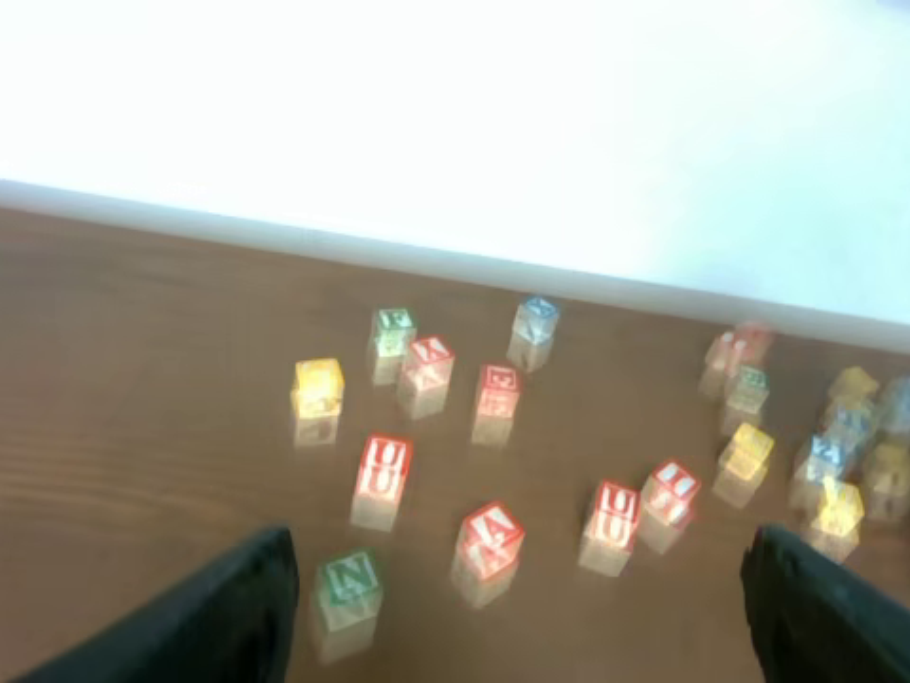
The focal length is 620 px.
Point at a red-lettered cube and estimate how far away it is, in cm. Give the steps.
Position in the image: (387, 452)
Edge pixels: (371, 528), (391, 439)
Size in the image = √((391 - 371)² + (528 - 439)²) = 91 px
True size ≈ 5.8 cm
Distance = focal length × true size / size in the image = 620 × 5.8 / 91 = 39.5 cm
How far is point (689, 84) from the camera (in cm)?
58.5
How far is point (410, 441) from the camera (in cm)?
45.9
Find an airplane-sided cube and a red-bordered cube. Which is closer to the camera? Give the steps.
Airplane-sided cube: at (607, 547), depth ≈ 42.8 cm
Red-bordered cube: at (493, 532), depth ≈ 38.0 cm
Compare the depths: 38.0 < 42.8
Closer: red-bordered cube
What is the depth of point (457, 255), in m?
0.67
